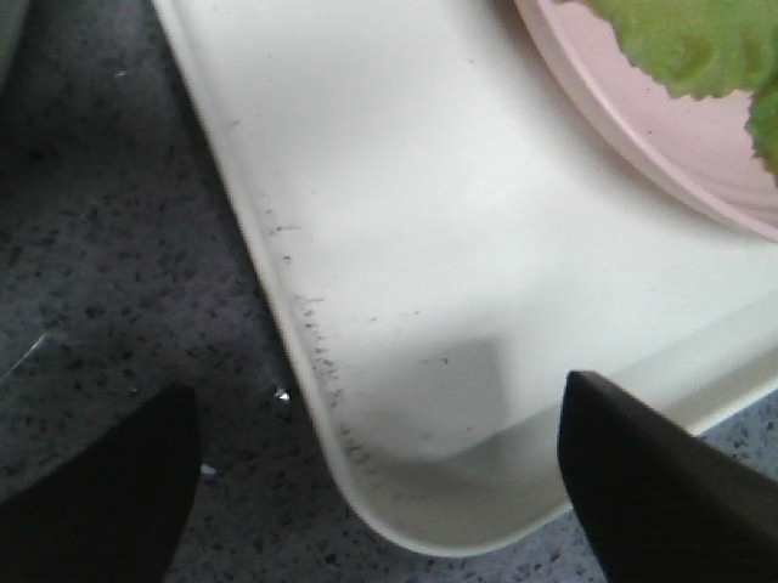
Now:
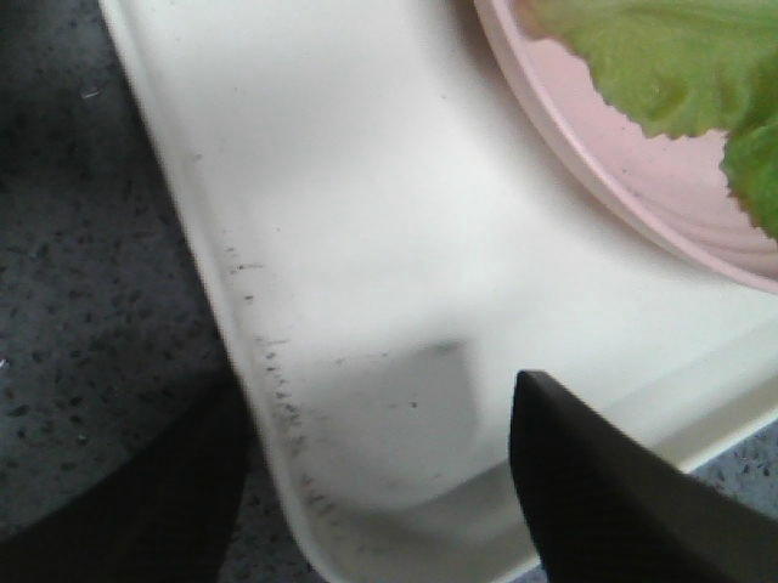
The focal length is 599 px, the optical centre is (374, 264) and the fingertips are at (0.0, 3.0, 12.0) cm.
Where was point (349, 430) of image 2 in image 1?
[385, 384]
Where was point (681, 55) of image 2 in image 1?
[706, 14]
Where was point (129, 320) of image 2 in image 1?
[175, 279]
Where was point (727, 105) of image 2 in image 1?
[752, 65]
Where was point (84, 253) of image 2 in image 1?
[131, 216]
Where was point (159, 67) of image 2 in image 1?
[199, 35]
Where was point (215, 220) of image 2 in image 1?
[255, 183]
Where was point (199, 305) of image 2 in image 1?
[241, 266]
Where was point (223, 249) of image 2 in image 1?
[262, 211]
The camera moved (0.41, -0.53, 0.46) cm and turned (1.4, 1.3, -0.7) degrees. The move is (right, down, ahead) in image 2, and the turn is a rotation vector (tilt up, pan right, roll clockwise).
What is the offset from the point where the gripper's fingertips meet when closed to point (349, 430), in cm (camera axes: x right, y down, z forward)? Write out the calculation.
In image 1: (385, 384)
Lens distortion: small
Without the rotation = (385, 384) rotated by (-1.4, -1.3, 0.7) degrees = (370, 399)
Shift in y = 399 - 430 = -31 px
Pixels from centre = 399 - 264 = 135 px
Depth = (focal length × move down - pixels from centre × move ahead) / shift = (599 × (-0.53) - 135 × 0.46) / (-31) = (-317.47 - 62.1) / (-31) = -379.57 / (-31) = 12.2 cm
Right of the camera = (x - centre x) × depth / focal length = (349 - 374) × 12.2 / 599 = -0.5 cm
Down from the camera = (y - centre y) × depth / focal length = (430 - 264) × 12.2 / 599 = 3.4 cm
From the fingertips = (right, down, depth) - fingertips = (-0.5, 3.4, 12.2) - (0.0, 3.0, 12.0) = (-0.5, 0.4, 0.2) cm
Between the fingers? yes
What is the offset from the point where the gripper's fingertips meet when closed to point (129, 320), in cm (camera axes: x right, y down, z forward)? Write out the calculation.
In image 1: (175, 279)
Lens distortion: small
Without the rotation = (175, 279) rotated by (-1.4, -1.3, 0.7) degrees = (159, 291)
Shift in x = 159 - 129 = 30 px
Pixels from centre = 159 - 374 = -215 px
Depth = (focal length × move right - pixels from centre × move ahead) / shift = (599 × 0.41 - (-215) × 0.46) / 30 = (245.59 - (-98.9)) / 30 = 344.49 / 30 = 11.5 cm
Right of the camera = (x - centre x) × depth / focal length = (129 - 374) × 11.5 / 599 = -4.7 cm
Down from the camera = (y - centre y) × depth / focal length = (320 - 264) × 11.5 / 599 = 1.1 cm
From the fingertips = (right, down, depth) - fingertips = (-4.7, 1.1, 11.5) - (0.0, 3.0, 12.0) = (-4.7, -1.9, -0.5) cm
Between the fingers? no
